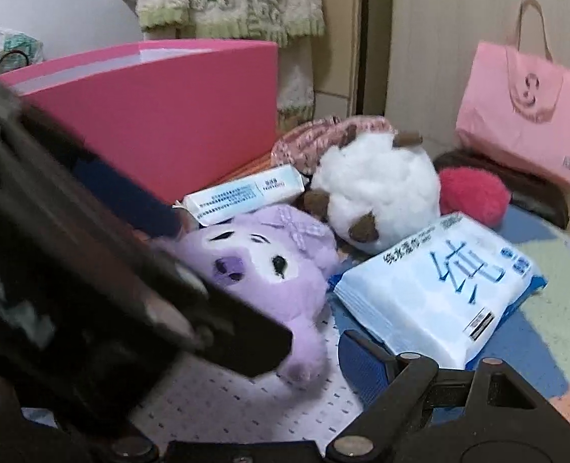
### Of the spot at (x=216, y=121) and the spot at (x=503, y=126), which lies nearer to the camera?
spot at (x=216, y=121)

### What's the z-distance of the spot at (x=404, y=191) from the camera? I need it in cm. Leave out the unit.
19.8

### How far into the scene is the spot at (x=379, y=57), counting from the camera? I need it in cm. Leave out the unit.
114.0

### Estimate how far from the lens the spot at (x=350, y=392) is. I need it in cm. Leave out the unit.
14.3

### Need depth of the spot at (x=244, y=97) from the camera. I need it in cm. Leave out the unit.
30.2

